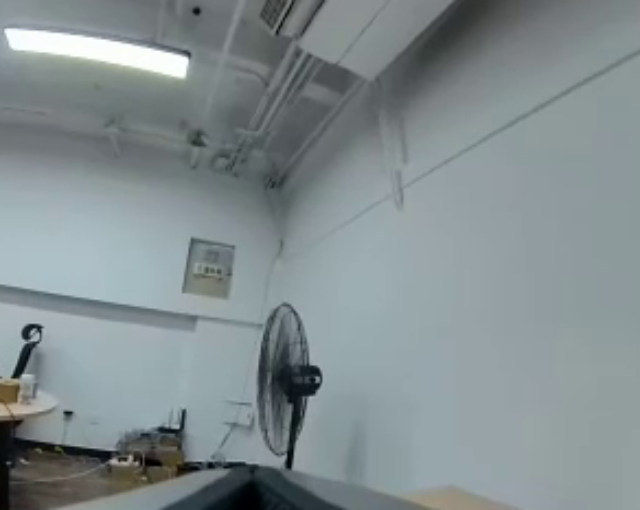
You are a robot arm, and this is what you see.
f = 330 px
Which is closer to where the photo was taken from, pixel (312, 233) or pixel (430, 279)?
pixel (430, 279)

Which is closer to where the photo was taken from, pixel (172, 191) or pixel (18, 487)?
pixel (18, 487)

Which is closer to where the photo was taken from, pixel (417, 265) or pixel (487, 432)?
pixel (487, 432)

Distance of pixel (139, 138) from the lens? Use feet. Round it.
9ft

